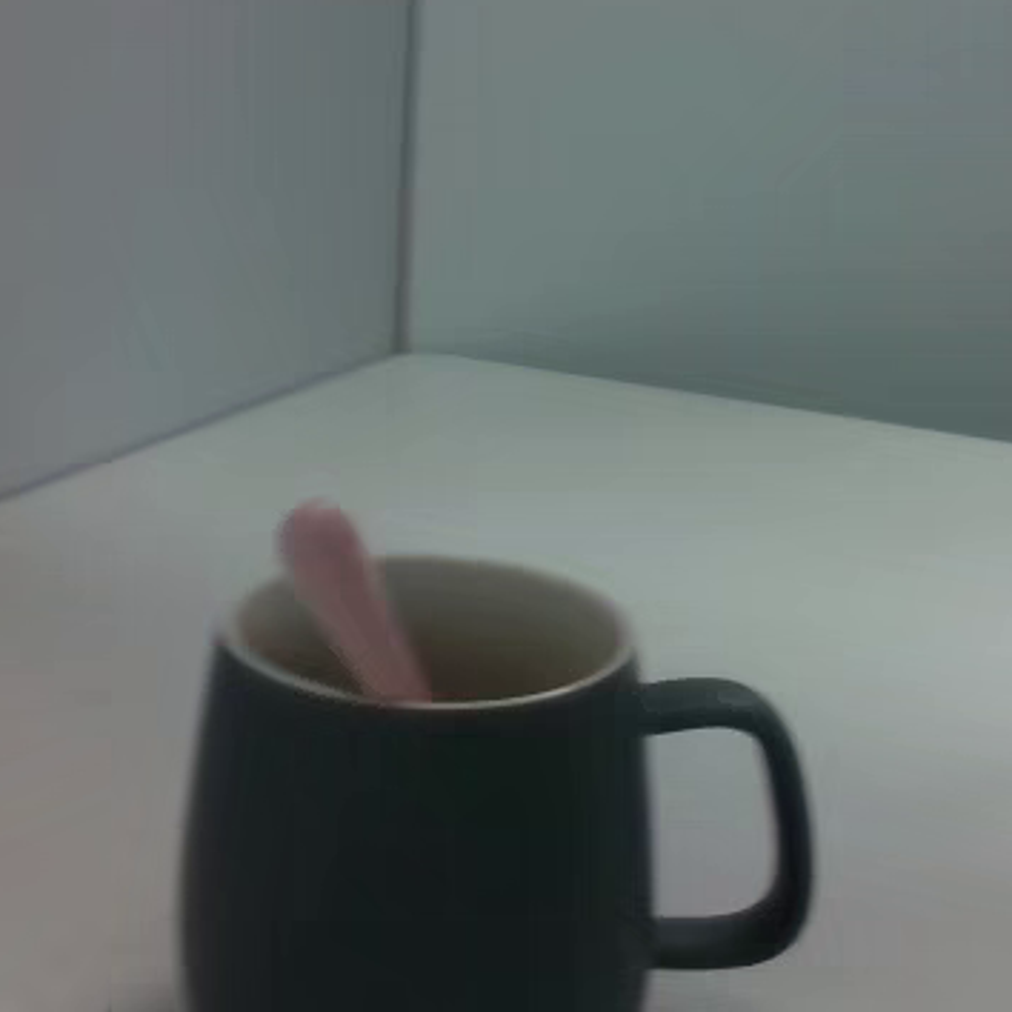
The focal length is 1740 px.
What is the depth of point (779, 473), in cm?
75.6
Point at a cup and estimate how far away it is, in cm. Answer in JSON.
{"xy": [441, 856], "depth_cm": 28.7}
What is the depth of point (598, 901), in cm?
30.3
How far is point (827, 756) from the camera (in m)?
0.48
